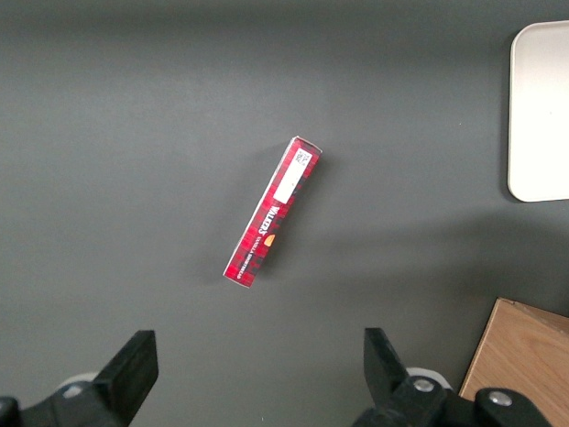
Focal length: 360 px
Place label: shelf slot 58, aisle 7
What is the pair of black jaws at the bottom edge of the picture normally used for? They are normally used to grip and pick up objects.
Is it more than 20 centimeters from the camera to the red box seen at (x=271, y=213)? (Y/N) Y
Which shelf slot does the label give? The label gives shelf slot 58.
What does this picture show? A slim red plaid package lies on a plain grey surface, with a white rounded-corner object and a wooden item at the right and black gripper jaws along the bottom.
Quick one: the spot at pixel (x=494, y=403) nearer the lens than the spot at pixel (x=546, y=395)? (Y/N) Y
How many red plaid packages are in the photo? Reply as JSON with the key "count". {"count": 1}
